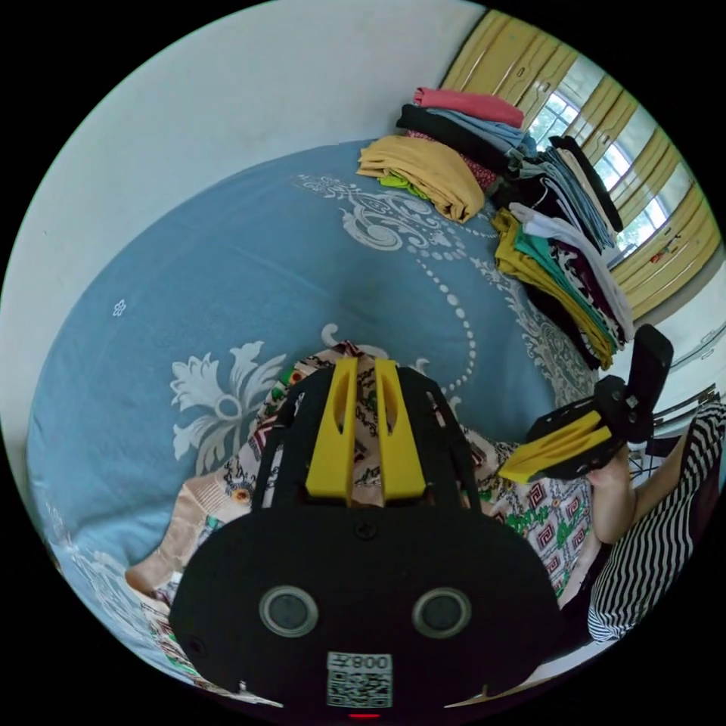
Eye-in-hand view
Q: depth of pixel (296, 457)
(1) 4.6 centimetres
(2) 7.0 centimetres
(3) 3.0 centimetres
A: (2)
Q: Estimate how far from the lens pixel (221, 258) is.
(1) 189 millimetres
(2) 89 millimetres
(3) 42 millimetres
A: (1)
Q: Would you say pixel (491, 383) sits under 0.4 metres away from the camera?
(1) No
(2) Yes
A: (2)
